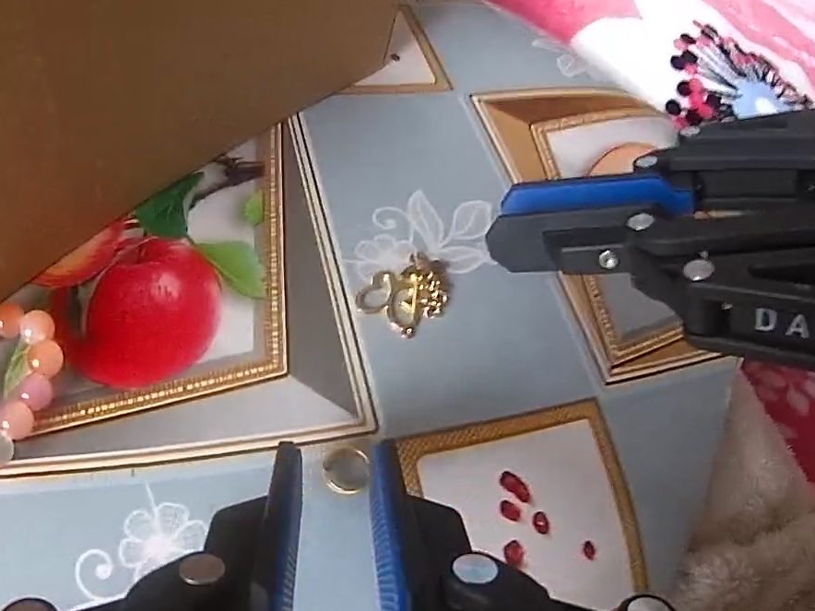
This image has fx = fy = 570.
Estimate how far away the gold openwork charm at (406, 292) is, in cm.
17.3
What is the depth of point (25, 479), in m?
0.123
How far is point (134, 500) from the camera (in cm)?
12.6
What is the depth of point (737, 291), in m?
0.090
